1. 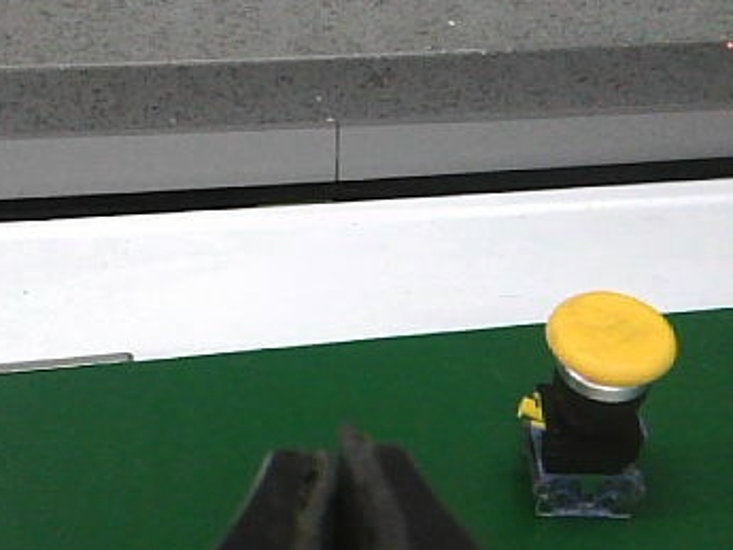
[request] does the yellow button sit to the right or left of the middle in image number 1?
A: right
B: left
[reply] A
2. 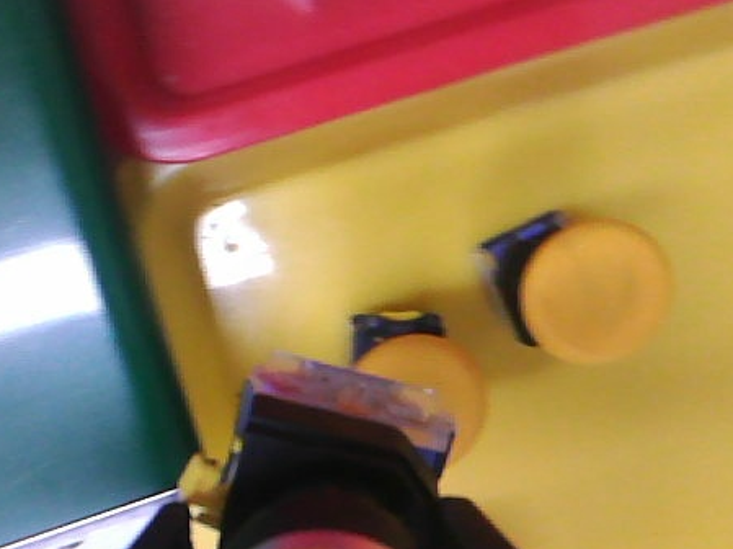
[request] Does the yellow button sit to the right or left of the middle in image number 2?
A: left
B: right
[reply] B
